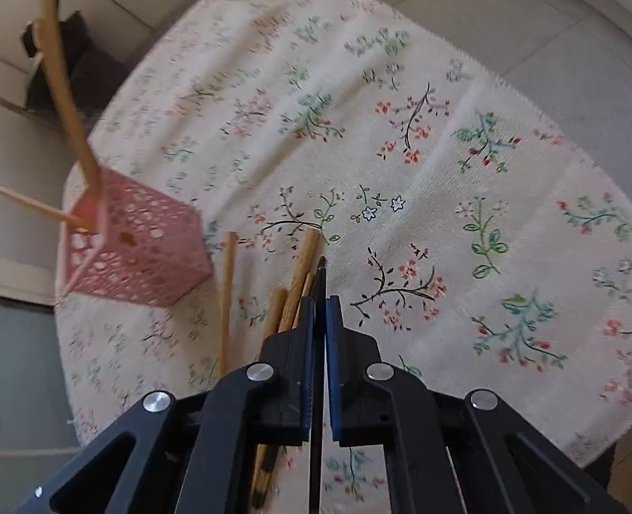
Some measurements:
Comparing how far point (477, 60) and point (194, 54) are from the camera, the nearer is point (194, 54).
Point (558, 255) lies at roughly 143mm from the camera.
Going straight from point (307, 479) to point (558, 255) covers 207mm.
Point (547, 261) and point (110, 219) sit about 256mm from each other.
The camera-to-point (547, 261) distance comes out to 146mm.
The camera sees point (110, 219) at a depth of 179mm.
